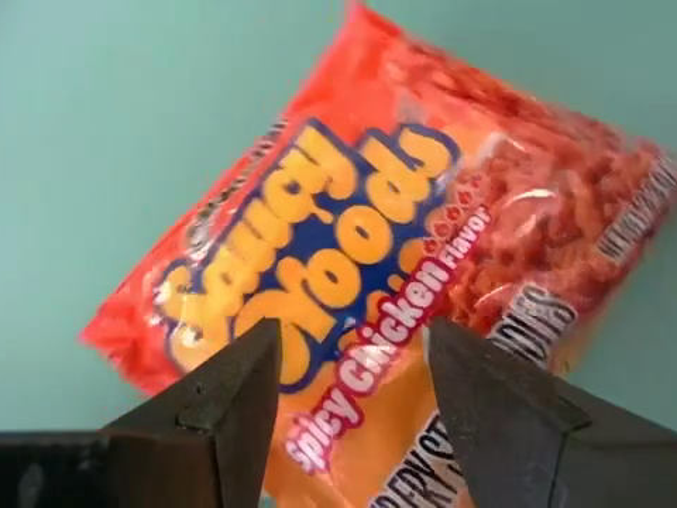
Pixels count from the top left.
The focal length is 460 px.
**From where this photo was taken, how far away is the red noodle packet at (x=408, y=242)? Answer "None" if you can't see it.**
Approx. 12.3 cm

